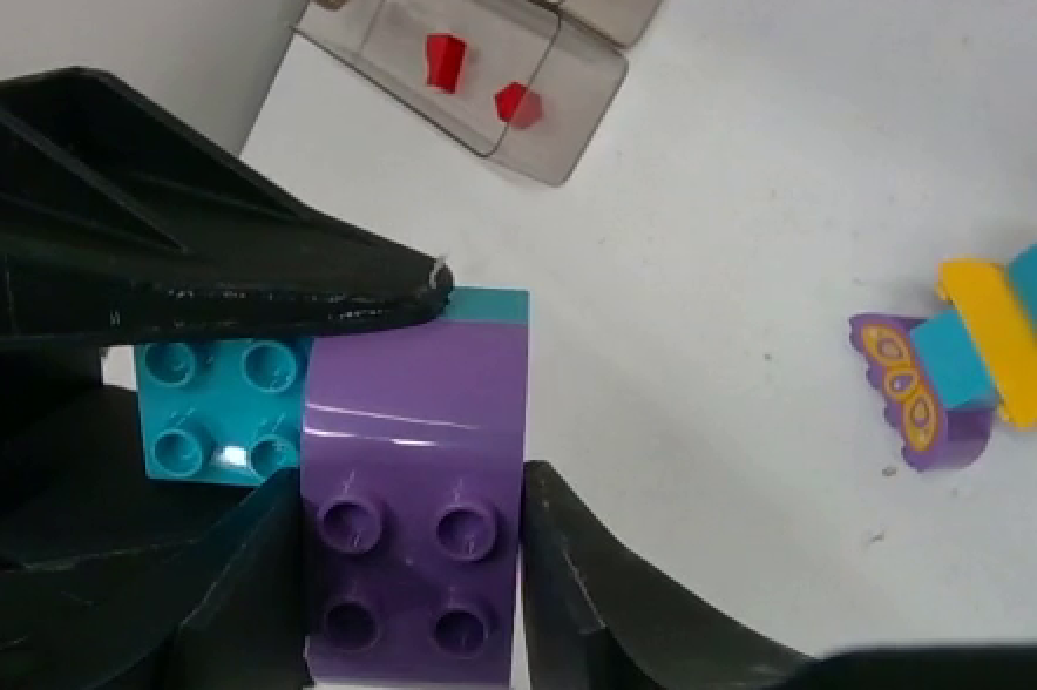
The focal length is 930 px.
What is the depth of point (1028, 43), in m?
0.348
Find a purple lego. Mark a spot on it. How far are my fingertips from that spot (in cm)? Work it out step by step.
Where the fingertips would meet: at (417, 483), depth ≈ 14.9 cm
Purple lego: at (411, 451), depth ≈ 13.0 cm
Forward = object depth − fingertip depth = 13.0 − 14.9 = -1.9 cm
Right of the fingertips ≈ 0.0 cm
Down from the fingertips ≈ -0.7 cm
Straight-line distance = √(forward² + right² + down²) = √((-1.9)² + 0.0² + (-0.7)²) = 2.0 cm
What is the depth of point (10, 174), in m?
0.151
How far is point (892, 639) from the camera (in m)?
0.356
